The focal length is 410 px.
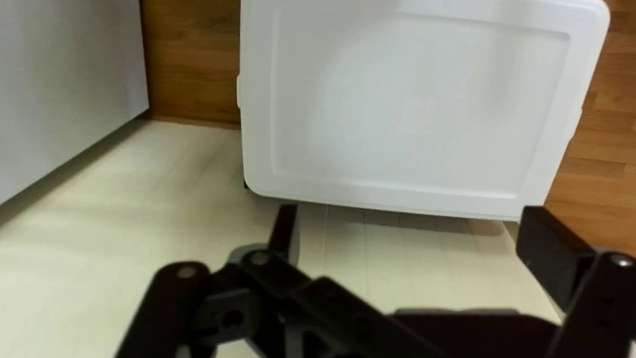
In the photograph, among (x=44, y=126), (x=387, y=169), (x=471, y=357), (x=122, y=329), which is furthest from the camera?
(x=44, y=126)

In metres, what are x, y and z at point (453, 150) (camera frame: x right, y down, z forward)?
(0.249, -0.053, 0.744)

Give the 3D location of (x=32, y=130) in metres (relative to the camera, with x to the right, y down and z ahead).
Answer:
(-0.568, -0.098, 0.830)

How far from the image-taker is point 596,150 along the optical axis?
4.584 ft

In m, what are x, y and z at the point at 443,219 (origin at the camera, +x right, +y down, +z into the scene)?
(0.309, 0.099, 0.998)

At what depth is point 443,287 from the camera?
2.548 ft

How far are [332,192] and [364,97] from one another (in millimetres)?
198

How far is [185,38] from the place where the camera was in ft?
4.159

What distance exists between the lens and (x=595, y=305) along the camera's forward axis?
0.289 ft

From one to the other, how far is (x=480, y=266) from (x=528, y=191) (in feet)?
0.606

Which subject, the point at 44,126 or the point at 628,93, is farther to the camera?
the point at 628,93

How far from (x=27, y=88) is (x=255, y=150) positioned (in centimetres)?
46.0

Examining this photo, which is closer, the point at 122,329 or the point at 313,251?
the point at 122,329

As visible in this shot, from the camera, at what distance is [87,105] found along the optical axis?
3.286 ft

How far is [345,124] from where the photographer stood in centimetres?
72.9

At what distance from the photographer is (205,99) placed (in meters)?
1.363

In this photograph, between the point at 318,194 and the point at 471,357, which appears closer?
the point at 471,357

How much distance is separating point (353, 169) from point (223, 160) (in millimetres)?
537

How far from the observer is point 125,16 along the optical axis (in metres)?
1.117

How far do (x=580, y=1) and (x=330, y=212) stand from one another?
631mm

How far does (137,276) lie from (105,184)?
379 millimetres

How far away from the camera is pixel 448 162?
756 millimetres

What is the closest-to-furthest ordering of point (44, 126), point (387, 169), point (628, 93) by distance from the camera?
point (387, 169) → point (44, 126) → point (628, 93)
